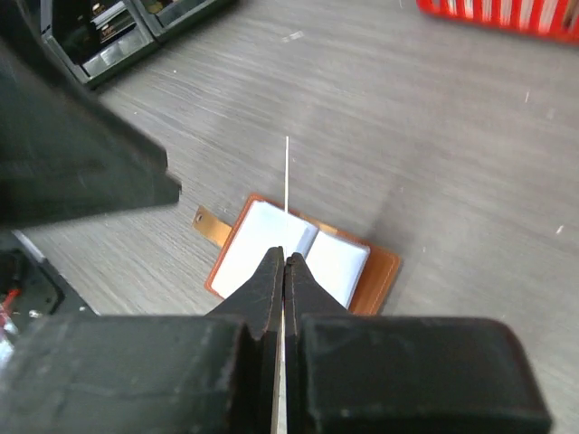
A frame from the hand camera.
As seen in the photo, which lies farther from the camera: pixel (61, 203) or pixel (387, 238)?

pixel (387, 238)

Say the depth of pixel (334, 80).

~34.6 cm

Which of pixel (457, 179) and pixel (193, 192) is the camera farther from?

pixel (193, 192)

